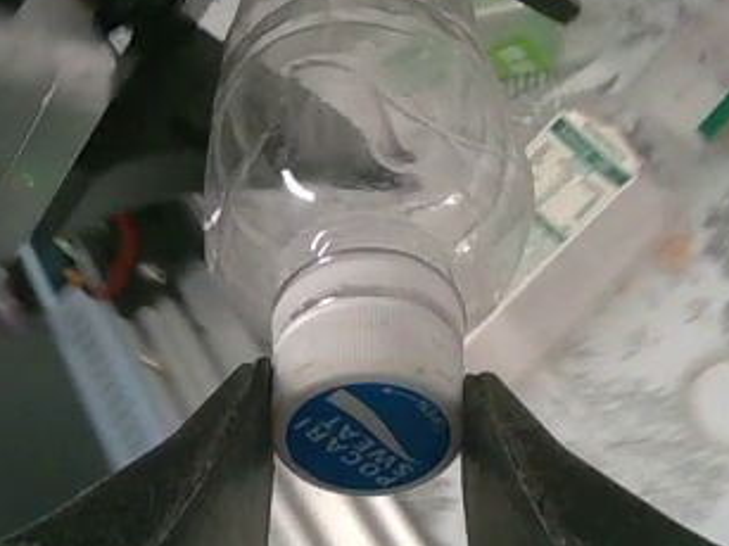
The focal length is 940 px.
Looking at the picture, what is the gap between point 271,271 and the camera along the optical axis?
0.546 ft

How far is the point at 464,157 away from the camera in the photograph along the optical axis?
0.17 meters

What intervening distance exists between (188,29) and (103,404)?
378 mm

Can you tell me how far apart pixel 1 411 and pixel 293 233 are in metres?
0.49

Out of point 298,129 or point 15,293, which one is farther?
point 15,293

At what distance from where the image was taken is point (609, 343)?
1.323 feet

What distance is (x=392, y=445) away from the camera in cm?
13.8

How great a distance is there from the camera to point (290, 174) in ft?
0.54

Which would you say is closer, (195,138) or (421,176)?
(421,176)

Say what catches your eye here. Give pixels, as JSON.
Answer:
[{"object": "plain clear bottle", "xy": [366, 162]}]

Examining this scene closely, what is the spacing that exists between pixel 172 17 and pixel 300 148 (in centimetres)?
5.9

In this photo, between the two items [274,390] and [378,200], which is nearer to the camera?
[274,390]

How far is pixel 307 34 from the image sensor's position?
0.586 ft

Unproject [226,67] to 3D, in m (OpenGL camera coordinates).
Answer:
(-0.027, 0.040, -0.184)

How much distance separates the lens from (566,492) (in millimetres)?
91

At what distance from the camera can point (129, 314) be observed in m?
0.55

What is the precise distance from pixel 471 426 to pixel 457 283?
4.9 cm

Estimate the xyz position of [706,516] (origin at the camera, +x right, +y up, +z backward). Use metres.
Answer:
(0.135, -0.096, -0.365)
